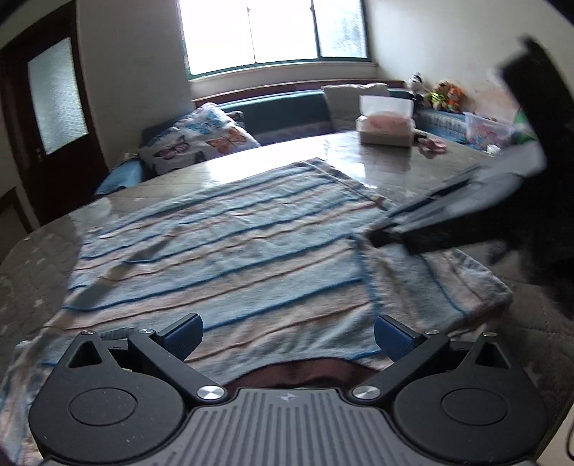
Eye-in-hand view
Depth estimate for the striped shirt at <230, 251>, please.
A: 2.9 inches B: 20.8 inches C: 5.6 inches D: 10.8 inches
D
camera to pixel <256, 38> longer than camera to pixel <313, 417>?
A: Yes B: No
A
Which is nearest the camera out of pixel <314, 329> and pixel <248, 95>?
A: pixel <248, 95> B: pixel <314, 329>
B
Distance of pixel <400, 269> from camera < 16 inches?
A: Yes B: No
A
